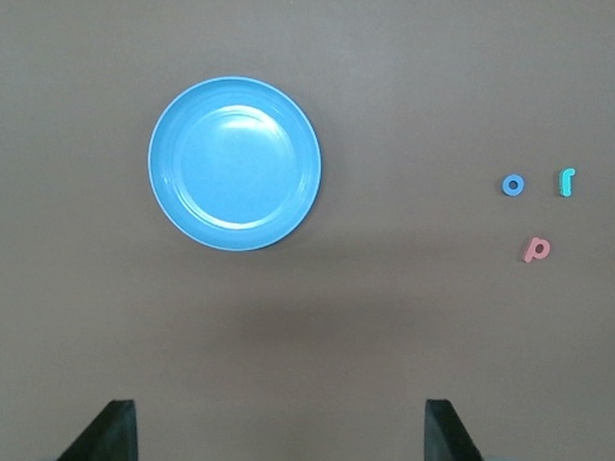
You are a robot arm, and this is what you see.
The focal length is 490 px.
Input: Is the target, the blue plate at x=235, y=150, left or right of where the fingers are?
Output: Left
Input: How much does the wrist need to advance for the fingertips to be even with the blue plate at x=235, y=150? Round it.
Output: 42 cm
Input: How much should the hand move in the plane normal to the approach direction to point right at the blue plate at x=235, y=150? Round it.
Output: Left by 8 cm, up by 11 cm
